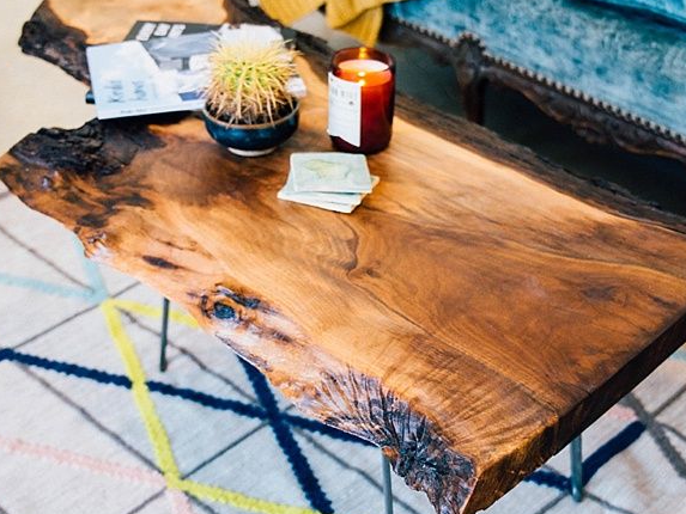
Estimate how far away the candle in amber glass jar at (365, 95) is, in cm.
141.8
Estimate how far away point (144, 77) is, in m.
1.562
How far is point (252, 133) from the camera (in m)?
1.402
